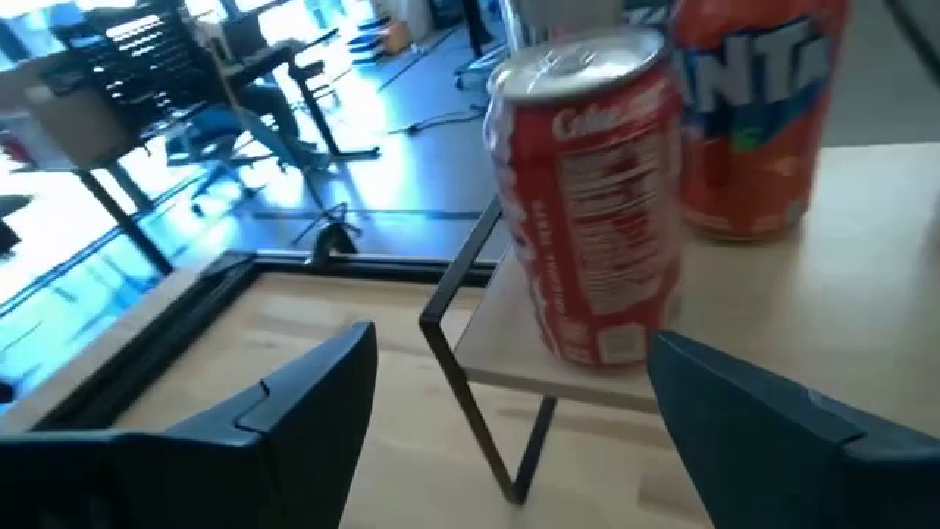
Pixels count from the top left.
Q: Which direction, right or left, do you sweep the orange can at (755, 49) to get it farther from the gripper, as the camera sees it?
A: Right.
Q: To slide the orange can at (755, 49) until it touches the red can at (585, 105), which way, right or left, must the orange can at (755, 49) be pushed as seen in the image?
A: Left.
